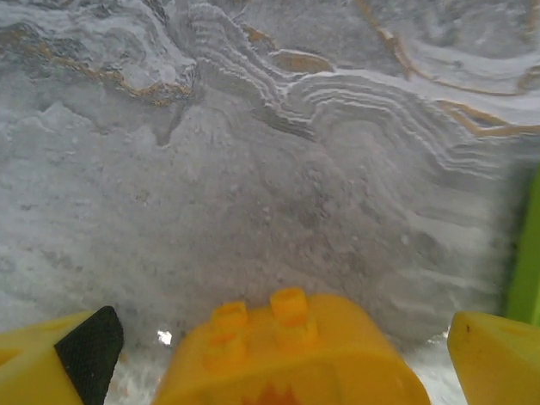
Operator: What's the depth of the spot at (462,58) in this frame (metres)?
Robot: ~0.091 m
Operator: Where along the depth axis is the spot at (167,327), counting from the camera (metres)?
Robot: ~0.097 m
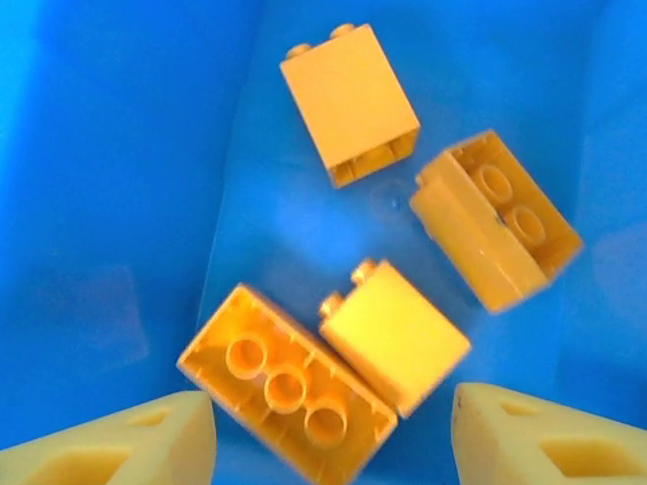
Operator: What's the depth of the spot at (102,263) in this frame (metres)?
Robot: ~0.125 m
Operator: Where along the depth axis is the spot at (53,163), counting from the camera (metres)?
Robot: ~0.101 m
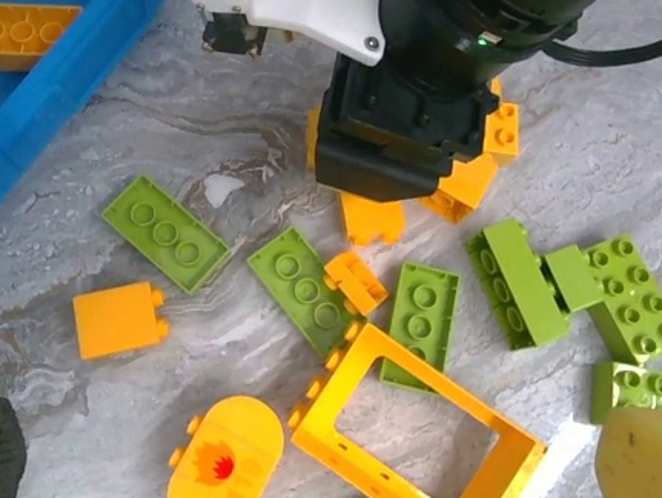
Operator: What's the depth of the spot at (171,117) in this frame (metres)?
Robot: ~0.339 m
Operator: Where along the depth axis is the spot at (472,49), counting from the camera (metres)?
Robot: ~0.206 m
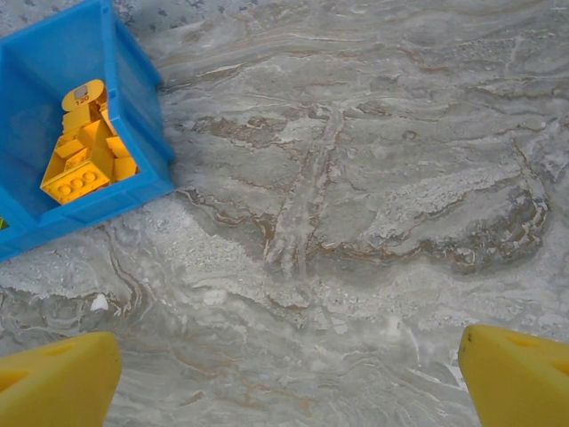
Operator: What's the depth of the spot at (348,379) in this frame (metres)?
Robot: ~0.289 m
Operator: Where along the depth axis is the spot at (243,342), counting from the camera (metres)?
Robot: ~0.321 m
